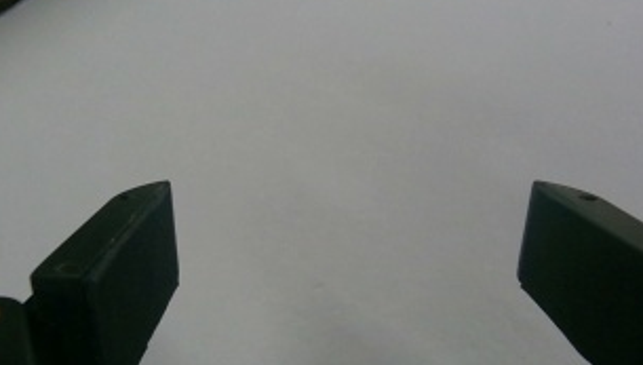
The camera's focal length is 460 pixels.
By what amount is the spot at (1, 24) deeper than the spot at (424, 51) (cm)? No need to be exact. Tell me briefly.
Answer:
5 centimetres behind.
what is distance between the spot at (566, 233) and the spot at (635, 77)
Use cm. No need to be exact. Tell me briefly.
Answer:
approx 18 centimetres
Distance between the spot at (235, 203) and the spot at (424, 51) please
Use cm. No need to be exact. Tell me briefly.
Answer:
Estimated: 13 centimetres.
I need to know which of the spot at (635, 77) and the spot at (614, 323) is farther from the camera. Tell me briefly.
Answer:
It would be the spot at (635, 77).
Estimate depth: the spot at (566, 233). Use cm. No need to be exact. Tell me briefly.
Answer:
Around 9 centimetres.
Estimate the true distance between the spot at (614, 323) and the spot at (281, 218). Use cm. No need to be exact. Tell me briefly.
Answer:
Around 14 centimetres.
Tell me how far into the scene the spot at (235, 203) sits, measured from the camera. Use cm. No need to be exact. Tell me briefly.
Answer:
I'd estimate 21 centimetres.
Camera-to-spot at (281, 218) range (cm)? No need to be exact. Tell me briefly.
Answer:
I'd say 20 centimetres.
